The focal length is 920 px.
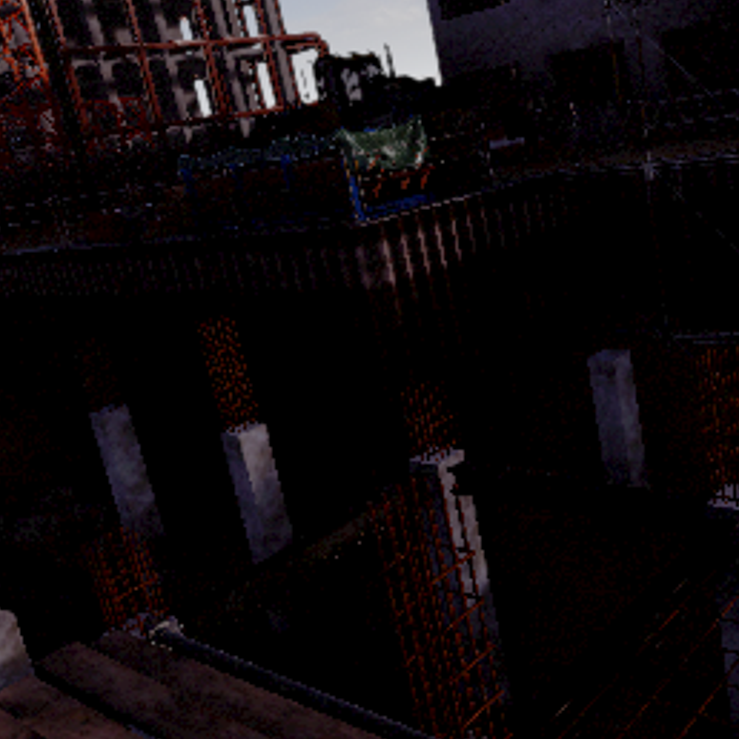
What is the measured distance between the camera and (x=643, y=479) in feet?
58.1

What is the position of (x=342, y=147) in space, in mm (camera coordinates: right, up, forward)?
(-352, 4406, 18190)

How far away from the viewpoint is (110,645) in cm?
410

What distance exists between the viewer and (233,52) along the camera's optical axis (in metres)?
57.9

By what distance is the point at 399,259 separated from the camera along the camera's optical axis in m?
18.2

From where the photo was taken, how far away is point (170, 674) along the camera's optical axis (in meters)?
3.74

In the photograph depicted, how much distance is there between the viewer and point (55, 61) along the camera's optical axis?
26.3m

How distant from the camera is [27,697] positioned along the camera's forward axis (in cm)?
379

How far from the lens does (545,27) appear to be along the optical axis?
27.8 m

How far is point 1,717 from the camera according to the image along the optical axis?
12.1 ft
